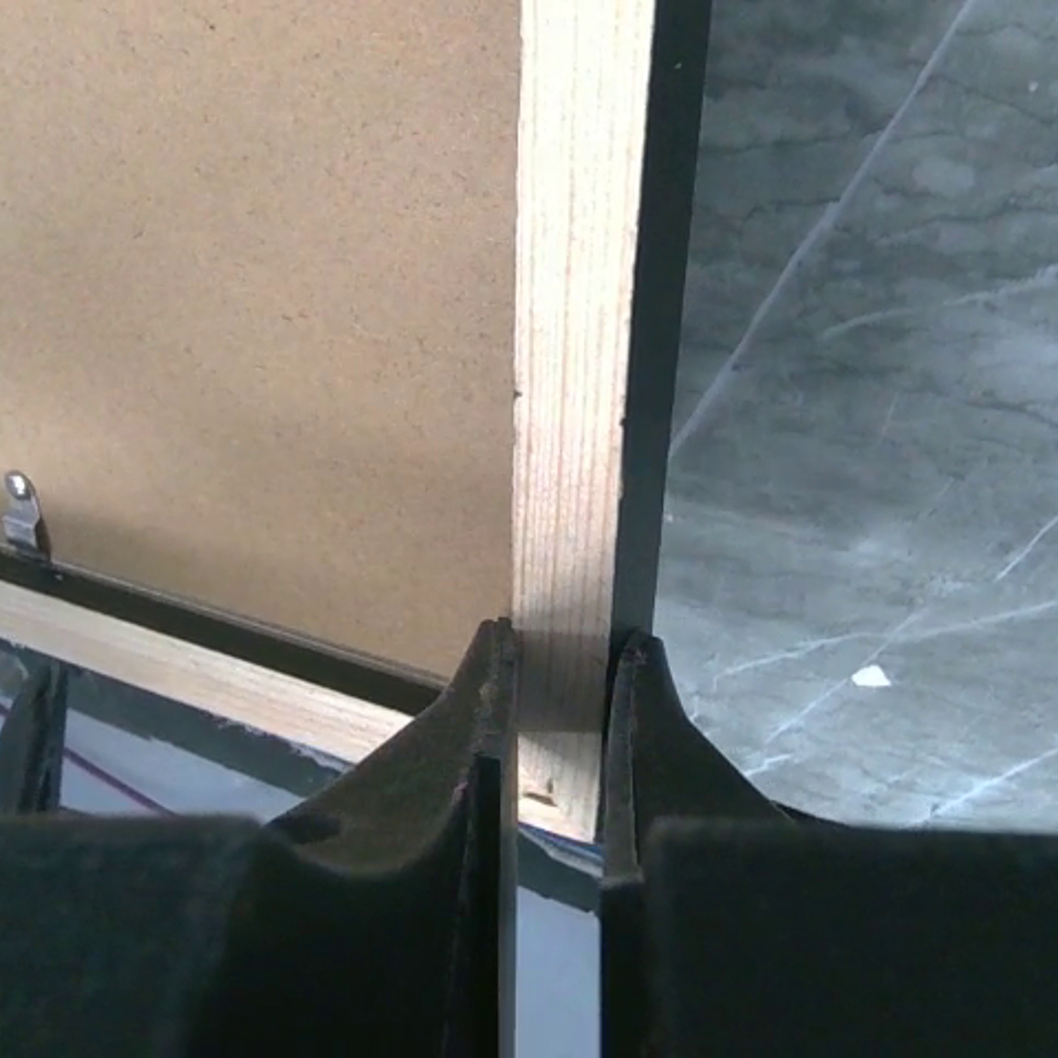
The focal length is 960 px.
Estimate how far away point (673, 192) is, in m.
0.11
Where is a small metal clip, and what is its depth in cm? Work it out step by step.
Position in the image: (23, 523)
Endpoints: (9, 473), (32, 556)
Apparent size = √((32 - 9)² + (556 - 473)²) = 86 px
Physical size ≈ 1.7 cm
Depth = focal length × physical size / apparent size = 960 × 1.7 / 86 = 19.0 cm
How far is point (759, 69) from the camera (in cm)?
16.3
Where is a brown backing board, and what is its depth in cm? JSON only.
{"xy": [87, 243], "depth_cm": 15.4}
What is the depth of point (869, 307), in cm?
18.5
